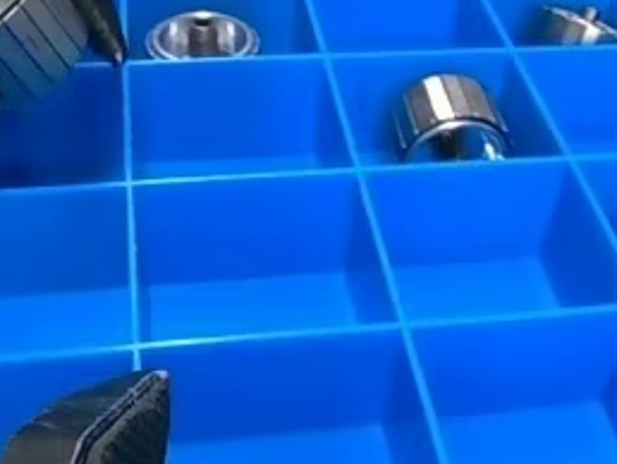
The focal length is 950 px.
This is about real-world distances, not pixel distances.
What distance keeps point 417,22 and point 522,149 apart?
0.210 ft

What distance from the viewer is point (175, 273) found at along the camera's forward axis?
0.223 meters

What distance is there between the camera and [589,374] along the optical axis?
0.663 ft

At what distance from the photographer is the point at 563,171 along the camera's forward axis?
0.226 meters

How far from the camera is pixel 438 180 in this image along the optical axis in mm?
222

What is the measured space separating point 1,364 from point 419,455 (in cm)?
7.9

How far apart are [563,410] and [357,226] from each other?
6.2 centimetres

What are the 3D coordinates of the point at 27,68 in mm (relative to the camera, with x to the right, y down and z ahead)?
(-61, -35, 208)

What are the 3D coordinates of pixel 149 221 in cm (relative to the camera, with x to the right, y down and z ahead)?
(-3.6, -0.2, 21.3)

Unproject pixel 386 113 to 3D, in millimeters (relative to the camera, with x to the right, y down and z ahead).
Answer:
(21, -31, 256)

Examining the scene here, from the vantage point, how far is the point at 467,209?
228 mm

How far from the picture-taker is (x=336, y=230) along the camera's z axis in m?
0.224

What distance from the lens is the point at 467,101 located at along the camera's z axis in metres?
0.240

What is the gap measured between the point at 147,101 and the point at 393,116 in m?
0.064

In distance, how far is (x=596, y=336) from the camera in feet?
0.644

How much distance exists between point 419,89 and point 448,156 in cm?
1.9

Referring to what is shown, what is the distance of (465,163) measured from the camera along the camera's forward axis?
220 millimetres

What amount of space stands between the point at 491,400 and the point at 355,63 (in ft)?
0.316
